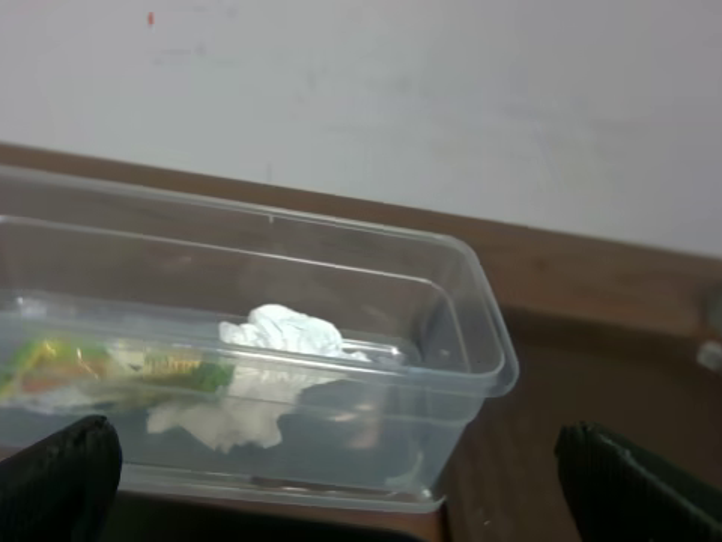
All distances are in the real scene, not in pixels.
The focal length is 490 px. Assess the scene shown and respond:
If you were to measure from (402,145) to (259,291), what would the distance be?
1.071 ft

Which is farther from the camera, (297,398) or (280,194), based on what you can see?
(280,194)

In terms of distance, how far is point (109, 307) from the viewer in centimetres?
35.0

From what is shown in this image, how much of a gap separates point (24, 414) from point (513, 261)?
47.9cm

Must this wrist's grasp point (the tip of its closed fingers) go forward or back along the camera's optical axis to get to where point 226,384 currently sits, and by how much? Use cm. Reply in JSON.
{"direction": "forward", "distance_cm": 12.6}

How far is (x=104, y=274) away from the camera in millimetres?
342

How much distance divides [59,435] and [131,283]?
0.965ft

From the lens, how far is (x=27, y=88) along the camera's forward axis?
1.816 ft

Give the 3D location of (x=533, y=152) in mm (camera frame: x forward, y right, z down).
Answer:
(611, 211, -145)

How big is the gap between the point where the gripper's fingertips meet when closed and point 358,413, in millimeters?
142

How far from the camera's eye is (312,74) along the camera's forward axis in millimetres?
559

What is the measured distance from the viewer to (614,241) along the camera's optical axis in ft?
2.193

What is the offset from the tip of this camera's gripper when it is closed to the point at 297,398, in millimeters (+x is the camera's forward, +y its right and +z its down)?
(131, -25, 25)

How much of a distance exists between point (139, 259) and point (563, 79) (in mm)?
499

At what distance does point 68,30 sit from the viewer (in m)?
0.526

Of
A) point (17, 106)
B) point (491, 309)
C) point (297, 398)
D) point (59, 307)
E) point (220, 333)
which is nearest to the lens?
point (297, 398)

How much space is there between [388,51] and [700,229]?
0.478 metres

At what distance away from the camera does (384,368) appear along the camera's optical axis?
216mm

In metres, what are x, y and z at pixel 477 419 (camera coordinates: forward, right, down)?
(0.335, 0.079, 0.101)

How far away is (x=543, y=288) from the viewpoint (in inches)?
20.50

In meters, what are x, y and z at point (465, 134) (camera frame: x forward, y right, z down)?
(0.598, 0.126, -0.165)

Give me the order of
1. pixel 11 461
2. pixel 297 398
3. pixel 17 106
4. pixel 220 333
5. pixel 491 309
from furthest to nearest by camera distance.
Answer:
pixel 17 106 → pixel 220 333 → pixel 491 309 → pixel 297 398 → pixel 11 461

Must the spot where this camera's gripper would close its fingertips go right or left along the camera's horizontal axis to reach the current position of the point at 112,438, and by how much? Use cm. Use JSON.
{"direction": "left", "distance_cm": 4.4}

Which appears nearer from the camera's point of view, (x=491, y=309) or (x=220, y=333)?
(x=491, y=309)

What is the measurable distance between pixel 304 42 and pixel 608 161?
396 millimetres

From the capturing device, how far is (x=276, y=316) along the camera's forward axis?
1.087ft

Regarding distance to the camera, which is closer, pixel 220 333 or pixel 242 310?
pixel 220 333
